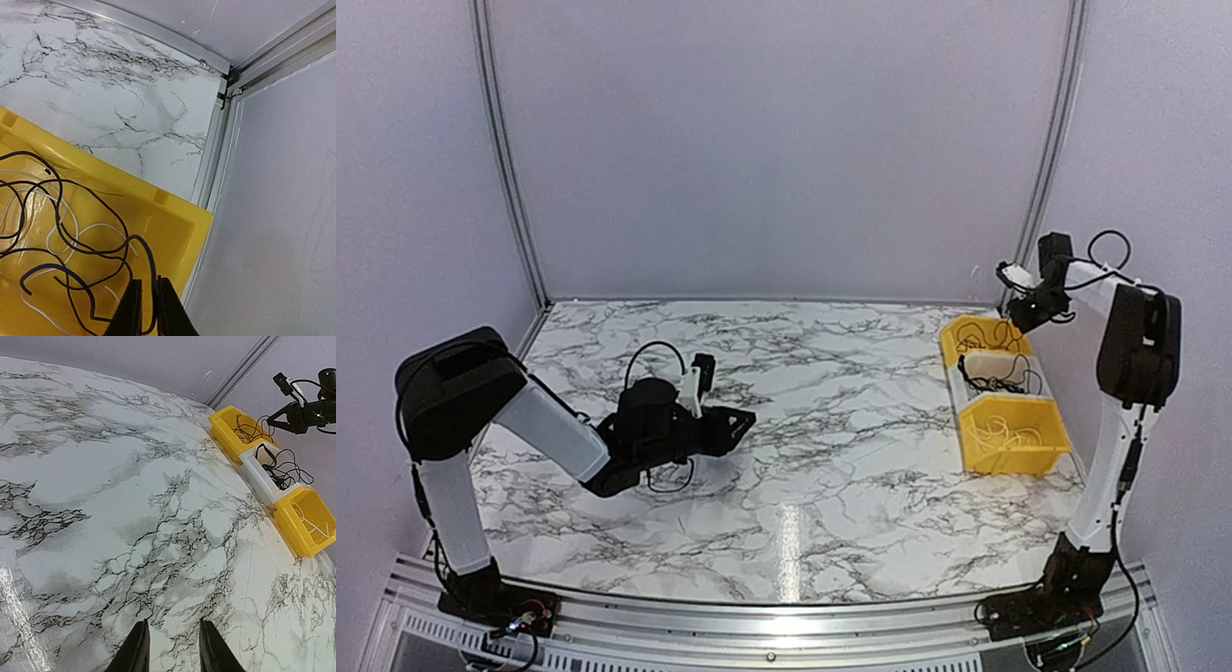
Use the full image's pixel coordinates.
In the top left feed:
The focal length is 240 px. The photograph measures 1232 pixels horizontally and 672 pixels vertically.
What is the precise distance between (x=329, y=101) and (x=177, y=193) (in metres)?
0.16

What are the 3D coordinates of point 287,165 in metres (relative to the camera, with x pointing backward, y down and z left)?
(-0.200, -0.002, -0.108)

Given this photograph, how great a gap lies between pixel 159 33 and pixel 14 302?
0.28 meters

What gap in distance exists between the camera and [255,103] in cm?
27.5

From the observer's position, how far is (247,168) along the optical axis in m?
0.25

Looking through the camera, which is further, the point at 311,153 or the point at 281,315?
the point at 311,153

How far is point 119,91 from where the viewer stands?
0.672ft

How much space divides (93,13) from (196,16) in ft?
0.35

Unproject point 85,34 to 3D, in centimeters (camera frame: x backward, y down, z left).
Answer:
(-19.8, -12.8, 7.7)

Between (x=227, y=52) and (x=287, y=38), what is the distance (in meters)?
0.08

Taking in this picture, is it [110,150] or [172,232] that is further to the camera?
[110,150]

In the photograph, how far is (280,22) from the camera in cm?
19.0

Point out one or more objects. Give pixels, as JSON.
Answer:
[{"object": "cables", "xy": [34, 238]}]

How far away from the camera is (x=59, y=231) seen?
0.17m

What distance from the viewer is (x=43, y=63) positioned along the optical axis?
7.10 inches

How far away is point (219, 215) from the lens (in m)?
0.27

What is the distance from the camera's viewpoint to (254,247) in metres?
0.20

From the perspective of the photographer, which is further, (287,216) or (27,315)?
(287,216)
